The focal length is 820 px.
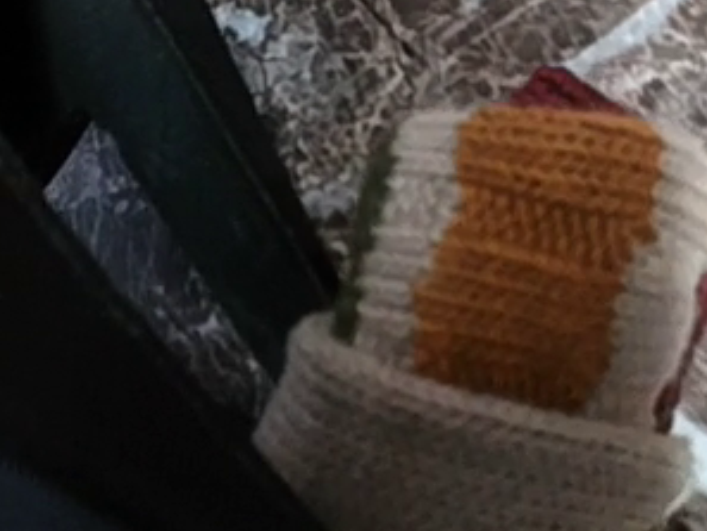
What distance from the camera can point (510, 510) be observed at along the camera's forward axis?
6.7cm

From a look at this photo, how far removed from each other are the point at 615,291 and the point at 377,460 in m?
0.025

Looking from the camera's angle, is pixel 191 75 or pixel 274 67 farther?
pixel 274 67

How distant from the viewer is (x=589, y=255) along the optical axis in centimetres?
6.5

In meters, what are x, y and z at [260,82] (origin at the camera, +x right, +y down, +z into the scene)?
(-0.014, -0.026, 0.116)

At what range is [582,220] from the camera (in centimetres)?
6.4

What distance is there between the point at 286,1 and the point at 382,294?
0.196 feet

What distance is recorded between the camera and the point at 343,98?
0.109 metres

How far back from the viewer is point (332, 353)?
0.072 m

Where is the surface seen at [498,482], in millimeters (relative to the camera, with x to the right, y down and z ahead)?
(12, 18, 67)

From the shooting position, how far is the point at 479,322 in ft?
0.222

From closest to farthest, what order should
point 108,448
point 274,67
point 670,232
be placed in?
1. point 108,448
2. point 670,232
3. point 274,67

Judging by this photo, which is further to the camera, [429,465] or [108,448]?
[429,465]

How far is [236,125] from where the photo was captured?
3.16 inches

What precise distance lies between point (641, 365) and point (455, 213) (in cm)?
2.0

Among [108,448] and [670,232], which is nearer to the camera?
[108,448]

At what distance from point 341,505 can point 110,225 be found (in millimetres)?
77

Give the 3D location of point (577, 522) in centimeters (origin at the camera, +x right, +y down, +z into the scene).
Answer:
(1.9, 2.2, 6.6)

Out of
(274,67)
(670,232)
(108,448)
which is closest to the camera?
(108,448)

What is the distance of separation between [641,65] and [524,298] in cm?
3.9

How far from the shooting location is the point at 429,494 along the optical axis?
6.9cm

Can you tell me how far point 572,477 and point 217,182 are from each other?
1.76 inches

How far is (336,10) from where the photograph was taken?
4.31 inches
